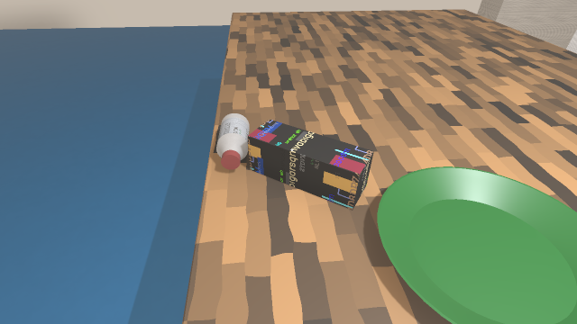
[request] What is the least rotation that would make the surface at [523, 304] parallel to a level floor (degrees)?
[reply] 0 degrees
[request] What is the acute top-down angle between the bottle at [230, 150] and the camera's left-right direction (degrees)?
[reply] 86 degrees
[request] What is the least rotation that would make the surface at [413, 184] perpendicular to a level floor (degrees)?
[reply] 58 degrees
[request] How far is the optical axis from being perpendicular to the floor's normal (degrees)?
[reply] 38 degrees
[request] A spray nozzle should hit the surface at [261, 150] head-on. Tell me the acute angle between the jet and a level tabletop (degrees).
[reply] 0 degrees
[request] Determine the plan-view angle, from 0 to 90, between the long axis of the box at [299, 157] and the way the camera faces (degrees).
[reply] 60 degrees
